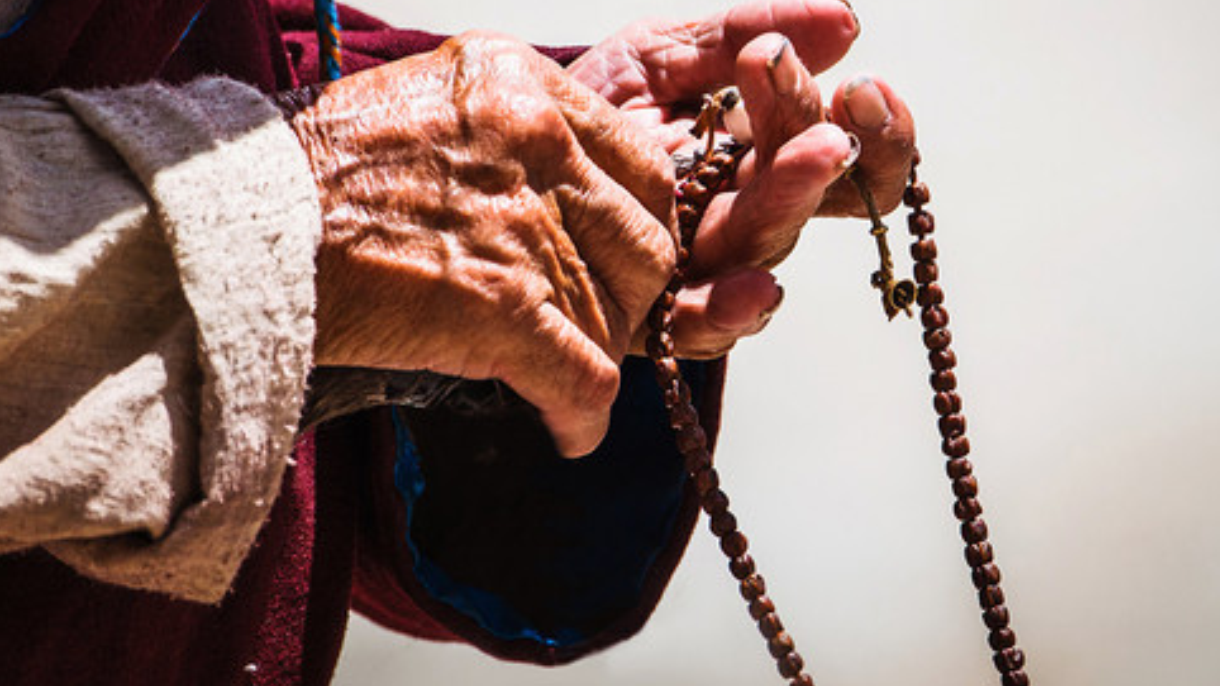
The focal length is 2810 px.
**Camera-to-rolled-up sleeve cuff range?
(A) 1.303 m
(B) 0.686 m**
(B) 0.686 m

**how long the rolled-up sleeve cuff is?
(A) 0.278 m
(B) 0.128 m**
(B) 0.128 m

